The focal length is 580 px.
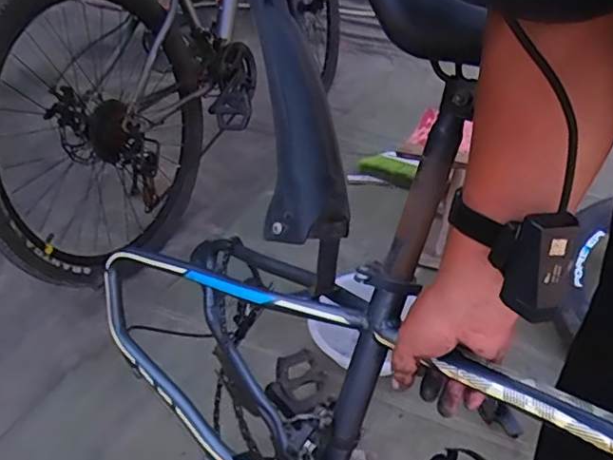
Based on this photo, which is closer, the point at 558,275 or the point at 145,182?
the point at 558,275

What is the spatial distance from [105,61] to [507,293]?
1041mm

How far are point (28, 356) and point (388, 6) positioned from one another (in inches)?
41.79

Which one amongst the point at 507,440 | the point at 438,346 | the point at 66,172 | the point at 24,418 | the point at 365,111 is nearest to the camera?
the point at 438,346

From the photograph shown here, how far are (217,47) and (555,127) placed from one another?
116.0 cm

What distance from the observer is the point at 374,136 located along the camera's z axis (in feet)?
7.00

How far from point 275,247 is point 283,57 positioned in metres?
0.91

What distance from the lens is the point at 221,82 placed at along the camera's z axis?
1407 millimetres

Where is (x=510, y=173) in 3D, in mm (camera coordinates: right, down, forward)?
(134, -37, 371)

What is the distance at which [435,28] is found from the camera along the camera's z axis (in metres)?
0.43

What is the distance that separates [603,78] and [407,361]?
0.906 ft

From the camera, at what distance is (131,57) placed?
4.088ft

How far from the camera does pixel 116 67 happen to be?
1212mm

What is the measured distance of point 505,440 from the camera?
750mm

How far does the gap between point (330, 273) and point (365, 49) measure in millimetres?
1894

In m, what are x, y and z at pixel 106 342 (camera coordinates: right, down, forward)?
(-0.388, 0.218, 1.161)

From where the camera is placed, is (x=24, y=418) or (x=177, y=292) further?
(x=177, y=292)

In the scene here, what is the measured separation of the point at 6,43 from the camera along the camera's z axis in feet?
3.03

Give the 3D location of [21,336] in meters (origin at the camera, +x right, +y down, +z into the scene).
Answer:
(-0.581, 0.217, 1.224)

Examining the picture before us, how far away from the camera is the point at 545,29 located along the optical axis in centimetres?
30.7

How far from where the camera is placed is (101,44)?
1.16 meters

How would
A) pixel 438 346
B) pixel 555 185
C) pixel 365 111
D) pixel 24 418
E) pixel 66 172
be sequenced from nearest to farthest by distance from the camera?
1. pixel 555 185
2. pixel 438 346
3. pixel 24 418
4. pixel 66 172
5. pixel 365 111

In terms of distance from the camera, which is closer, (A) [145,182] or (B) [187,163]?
(A) [145,182]
